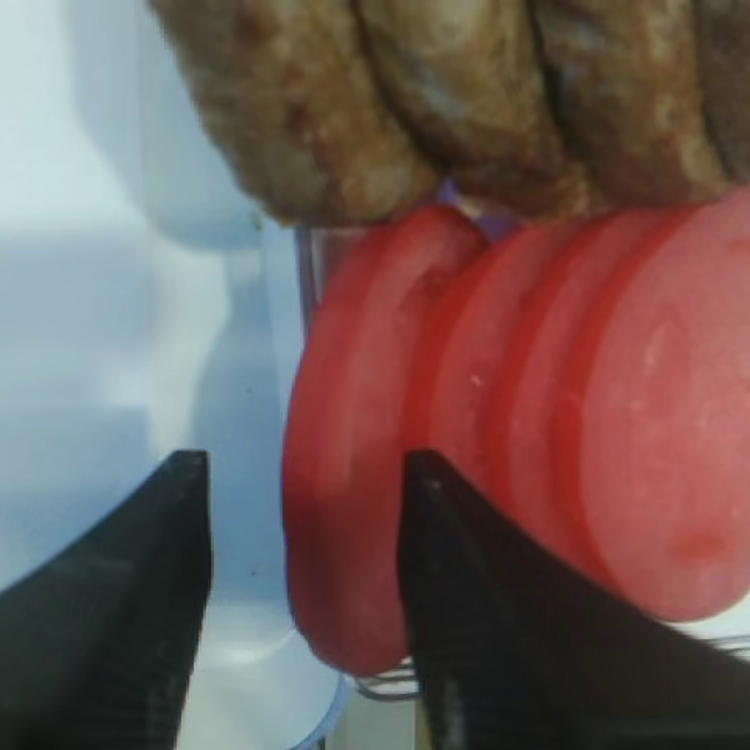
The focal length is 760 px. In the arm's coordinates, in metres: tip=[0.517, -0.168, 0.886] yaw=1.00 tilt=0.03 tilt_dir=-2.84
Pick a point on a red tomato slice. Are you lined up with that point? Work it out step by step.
Red tomato slice: at (344, 421)
Where the gripper would land: (306, 507)
Error right in the image ~ 0.006 m
Error up in the image ~ 0.019 m
Image right, in the arm's axes = (cos(yaw), sin(yaw)) = (cos(1.00), sin(1.00)) = (0.540, 0.841)
Image up, in the arm's axes = (-sin(yaw), cos(yaw)) = (-0.841, 0.540)
Move = error right * image right + error up * image up = 0.006 * (0.540, 0.841) + 0.019 * (-0.841, 0.540) = (-0.013, 0.015) m
Target = tip + move = (0.517, -0.168) + (-0.013, 0.015) = (0.504, -0.153) m
Length of the move = sqrt((-0.013)**2 + 0.015**2) = 0.01985 m
Lined up (within 0.02 m)? 0.01985 < 0.02, so yes
